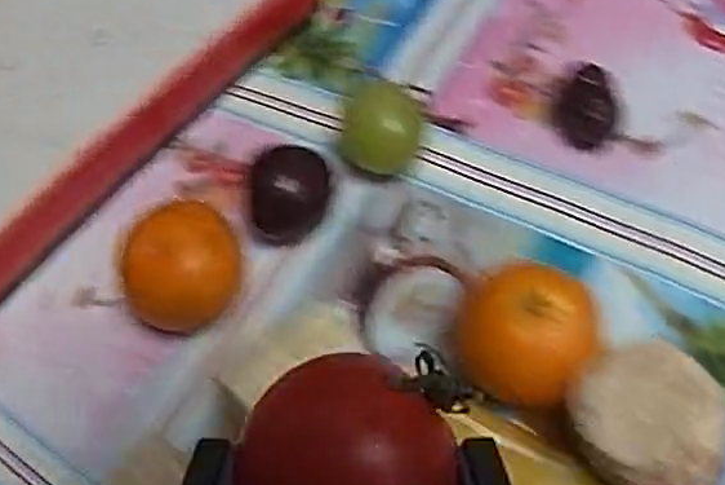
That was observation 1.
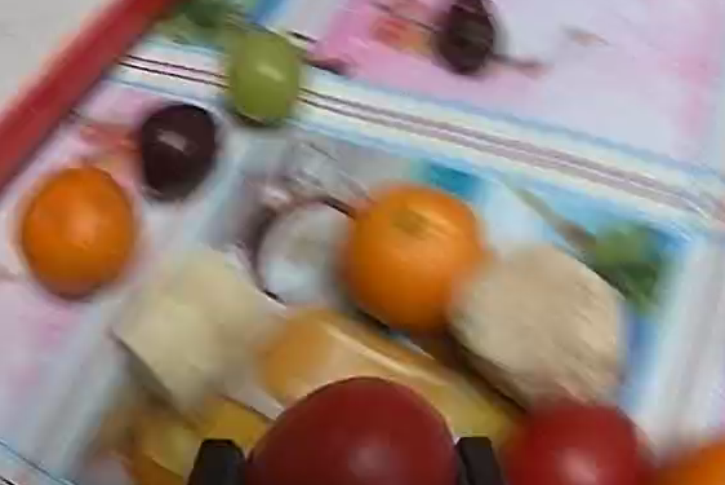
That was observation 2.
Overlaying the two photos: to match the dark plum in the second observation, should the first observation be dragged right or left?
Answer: Left.
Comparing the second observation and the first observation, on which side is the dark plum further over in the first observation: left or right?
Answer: Right.
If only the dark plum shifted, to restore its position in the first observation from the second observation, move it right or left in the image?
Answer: Right.
